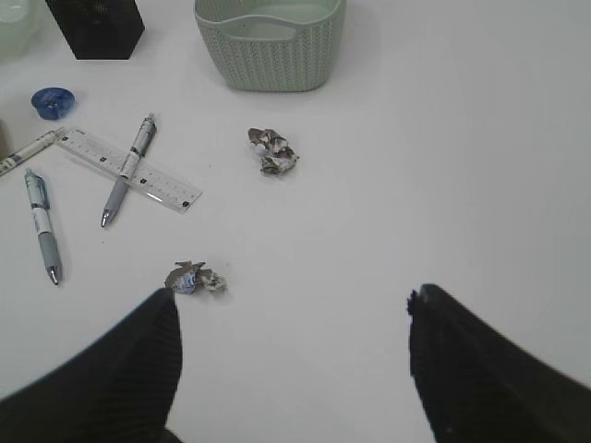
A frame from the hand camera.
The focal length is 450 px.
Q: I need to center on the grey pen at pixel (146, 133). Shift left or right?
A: left
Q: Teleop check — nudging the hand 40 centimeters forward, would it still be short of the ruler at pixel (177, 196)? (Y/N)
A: N
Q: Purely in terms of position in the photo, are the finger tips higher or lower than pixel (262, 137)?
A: lower
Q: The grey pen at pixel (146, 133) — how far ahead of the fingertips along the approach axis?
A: approx. 37.3 centimeters
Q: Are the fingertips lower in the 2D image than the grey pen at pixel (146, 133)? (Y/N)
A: Y
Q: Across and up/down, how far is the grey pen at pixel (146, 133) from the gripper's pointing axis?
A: left 14.8 centimeters, down 5.8 centimeters
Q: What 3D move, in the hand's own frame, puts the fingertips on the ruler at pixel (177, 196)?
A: left 10.5 centimeters, down 10.0 centimeters, forward 30.2 centimeters
